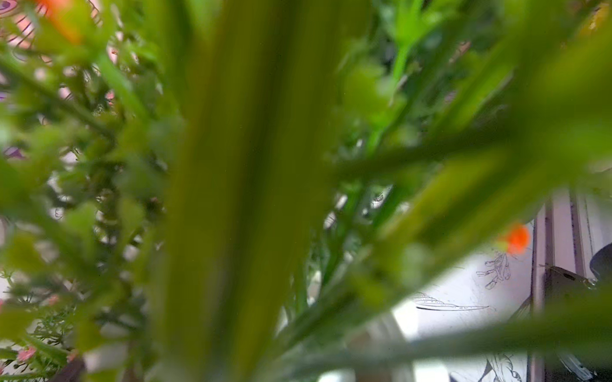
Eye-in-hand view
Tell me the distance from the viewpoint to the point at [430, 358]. 6.6 cm
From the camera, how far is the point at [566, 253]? 44.9 cm
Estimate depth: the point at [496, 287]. 39.5 cm
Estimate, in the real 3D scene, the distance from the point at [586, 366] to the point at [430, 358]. 37.0 cm
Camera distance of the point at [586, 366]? 32.7 cm
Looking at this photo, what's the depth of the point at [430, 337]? 6.8 cm
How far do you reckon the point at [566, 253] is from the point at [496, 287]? 12.7 cm
